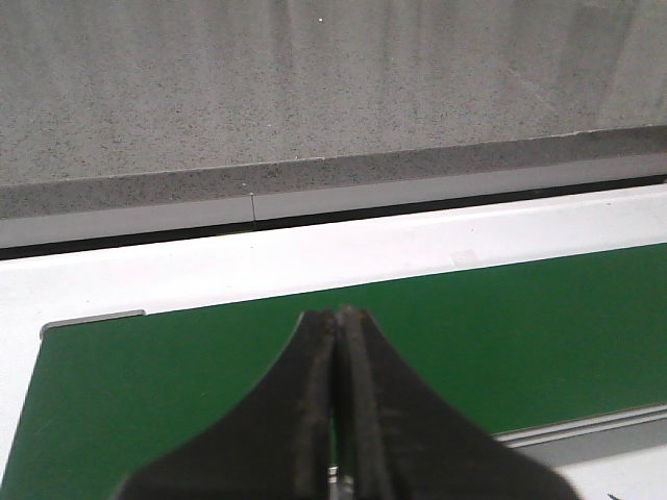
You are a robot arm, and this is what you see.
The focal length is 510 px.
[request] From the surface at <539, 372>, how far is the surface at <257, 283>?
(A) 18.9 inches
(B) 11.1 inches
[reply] B
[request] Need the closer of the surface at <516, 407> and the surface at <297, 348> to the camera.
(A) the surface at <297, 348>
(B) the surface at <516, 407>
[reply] A
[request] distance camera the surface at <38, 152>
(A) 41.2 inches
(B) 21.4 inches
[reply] B
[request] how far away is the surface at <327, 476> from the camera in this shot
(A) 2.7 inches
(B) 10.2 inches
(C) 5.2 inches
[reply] A
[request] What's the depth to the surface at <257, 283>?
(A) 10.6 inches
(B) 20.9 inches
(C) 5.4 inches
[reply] B
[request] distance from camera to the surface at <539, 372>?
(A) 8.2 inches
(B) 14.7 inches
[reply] B
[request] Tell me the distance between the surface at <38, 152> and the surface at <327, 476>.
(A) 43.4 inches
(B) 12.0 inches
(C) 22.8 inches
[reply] C
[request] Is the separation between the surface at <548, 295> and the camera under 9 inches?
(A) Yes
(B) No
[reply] B
